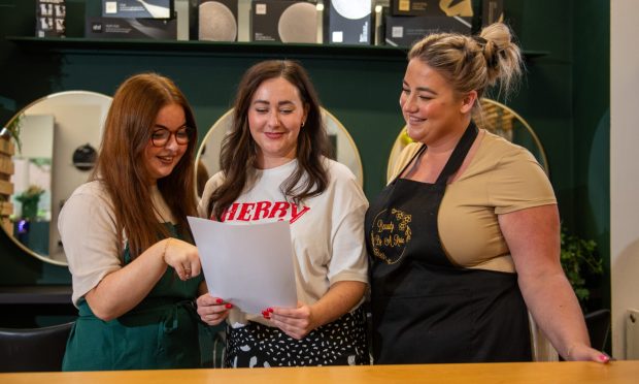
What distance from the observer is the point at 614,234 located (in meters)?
3.58

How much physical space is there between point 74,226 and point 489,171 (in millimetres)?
1069

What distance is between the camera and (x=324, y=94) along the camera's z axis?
3959mm

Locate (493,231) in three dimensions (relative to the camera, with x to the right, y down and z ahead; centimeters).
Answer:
(44, 10, 183)

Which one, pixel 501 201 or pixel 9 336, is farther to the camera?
pixel 9 336

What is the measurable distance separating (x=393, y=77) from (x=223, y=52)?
94cm

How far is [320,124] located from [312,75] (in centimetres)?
188

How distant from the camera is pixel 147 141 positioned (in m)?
1.92

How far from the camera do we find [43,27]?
3666 millimetres

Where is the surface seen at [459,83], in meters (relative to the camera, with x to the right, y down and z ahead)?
(0.37, -0.29, 1.93)

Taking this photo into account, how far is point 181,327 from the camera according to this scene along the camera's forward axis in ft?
6.28

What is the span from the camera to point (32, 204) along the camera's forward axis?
376 cm

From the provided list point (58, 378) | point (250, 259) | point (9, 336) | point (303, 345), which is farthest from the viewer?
point (9, 336)

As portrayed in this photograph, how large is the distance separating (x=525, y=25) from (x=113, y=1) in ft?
7.37

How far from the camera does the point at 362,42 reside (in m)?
3.74

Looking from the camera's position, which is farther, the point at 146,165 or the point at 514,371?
the point at 146,165

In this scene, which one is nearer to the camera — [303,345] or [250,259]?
[250,259]

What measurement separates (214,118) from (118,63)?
0.59m

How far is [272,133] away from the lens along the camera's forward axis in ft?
6.56

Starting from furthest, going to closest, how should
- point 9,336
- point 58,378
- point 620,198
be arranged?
1. point 620,198
2. point 9,336
3. point 58,378

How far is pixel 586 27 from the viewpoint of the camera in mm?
3865

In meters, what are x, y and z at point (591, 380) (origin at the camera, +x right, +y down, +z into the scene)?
(0.46, 0.32, 1.21)

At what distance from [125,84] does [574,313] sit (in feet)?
4.25
